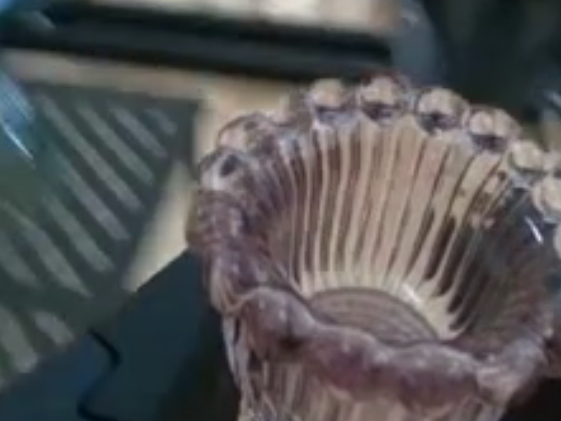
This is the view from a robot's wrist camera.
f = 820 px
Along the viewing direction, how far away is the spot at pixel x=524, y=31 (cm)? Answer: 27.4 cm.
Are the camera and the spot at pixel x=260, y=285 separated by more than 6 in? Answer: No.
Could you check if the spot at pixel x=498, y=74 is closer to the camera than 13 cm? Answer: No.
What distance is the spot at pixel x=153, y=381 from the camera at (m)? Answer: 0.067 m.
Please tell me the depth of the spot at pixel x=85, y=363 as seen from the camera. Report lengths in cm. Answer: 7.0 cm.
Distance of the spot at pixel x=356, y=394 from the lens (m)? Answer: 0.072 m.
